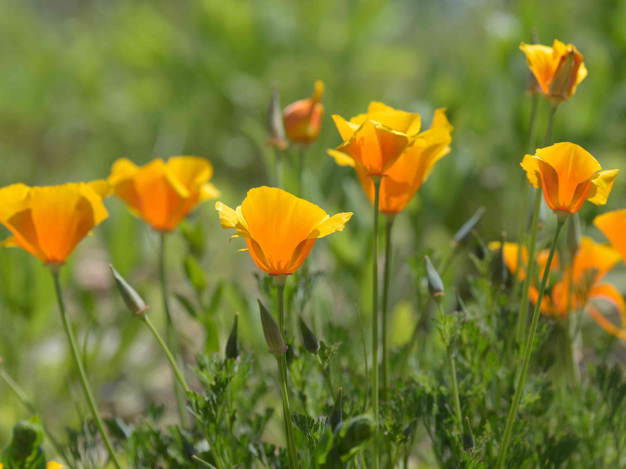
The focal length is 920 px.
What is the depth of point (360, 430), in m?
0.257
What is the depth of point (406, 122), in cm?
32.3
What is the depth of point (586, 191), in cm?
29.2
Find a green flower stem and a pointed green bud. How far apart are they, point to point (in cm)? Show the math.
Green flower stem: pixel (376, 334), depth ≈ 32.4 cm
Pointed green bud: pixel (276, 123), depth ≈ 42.5 cm
Difference across the image ≈ 10.0 cm
Depth difference = 42.5 - 32.4 = 10.1 cm
Straight-line distance = √(difference across the image² + depth difference²) = √(10.0² + 10.1²) = 14.2 cm
